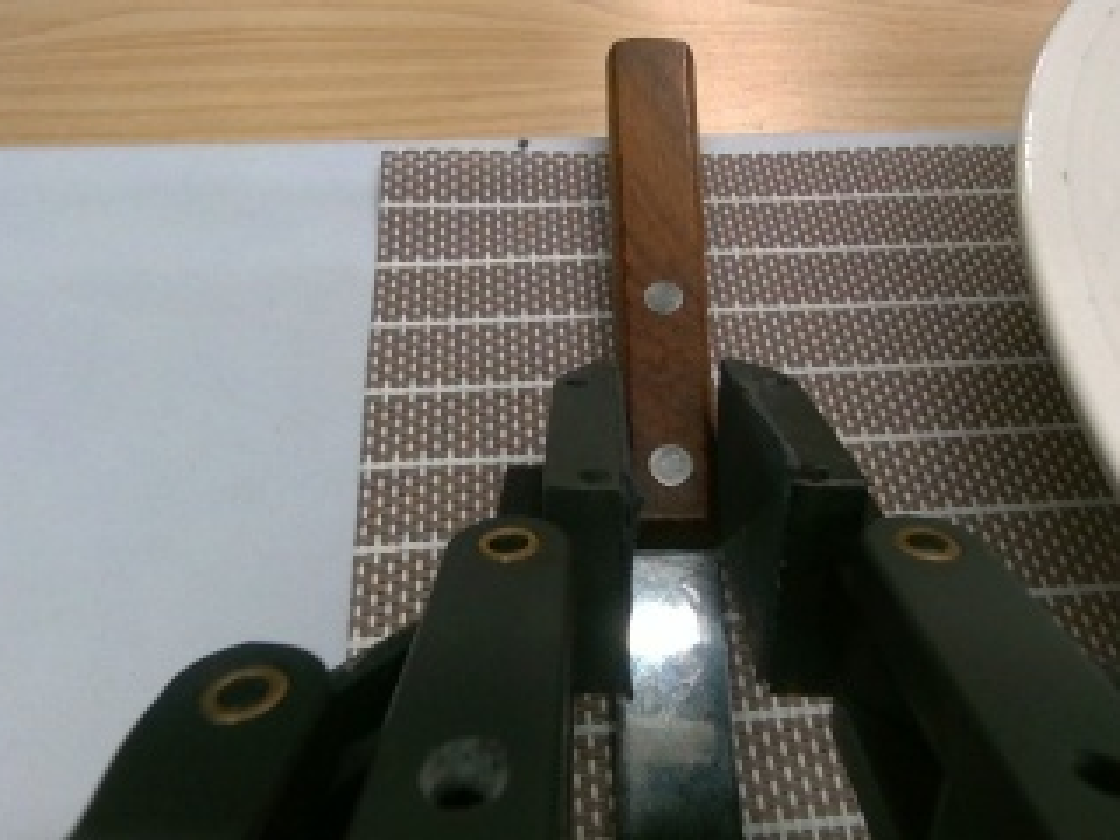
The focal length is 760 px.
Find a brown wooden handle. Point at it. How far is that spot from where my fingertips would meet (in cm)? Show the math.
Where the fingertips would meet: at (659, 433), depth: about 11.2 cm
Brown wooden handle: at (659, 299), depth: about 10.3 cm
Ahead = object depth - fingertip depth = 10.3 - 11.2 = -0.9 cm
Right of the fingertips: about -0.1 cm
Down from the fingertips: about -1.8 cm
Total distance = sqrt(ahead^2 + right^2 + down^2) = sqrt((-0.9)^2 + (-0.1)^2 + (-1.8)^2) = 2.0 cm
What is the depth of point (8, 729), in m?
0.094
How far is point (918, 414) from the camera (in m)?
0.120
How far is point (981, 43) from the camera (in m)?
0.201
